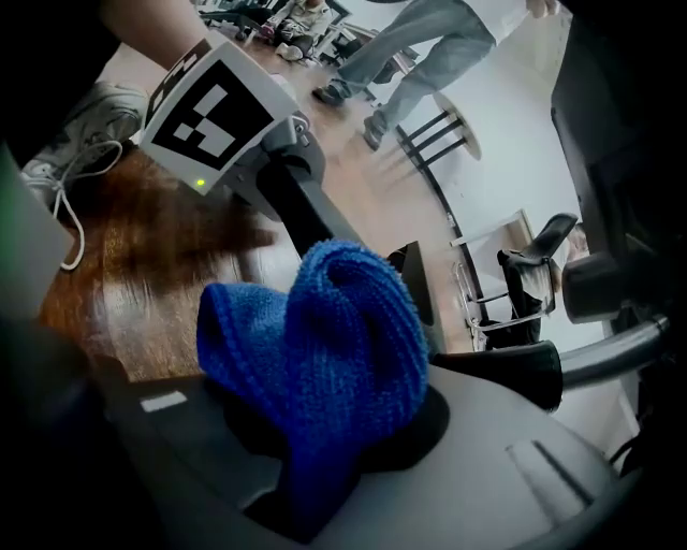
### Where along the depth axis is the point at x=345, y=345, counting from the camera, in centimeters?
Close to 5.7 centimeters.

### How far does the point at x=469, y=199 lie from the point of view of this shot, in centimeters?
That's 168.9 centimeters.

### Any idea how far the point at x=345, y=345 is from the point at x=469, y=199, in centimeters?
Roughly 252.3 centimeters.

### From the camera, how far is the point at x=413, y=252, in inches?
Somewhere near 13.3 inches.

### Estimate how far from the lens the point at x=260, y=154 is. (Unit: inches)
4.6 inches, roughly.

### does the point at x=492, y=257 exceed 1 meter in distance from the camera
yes

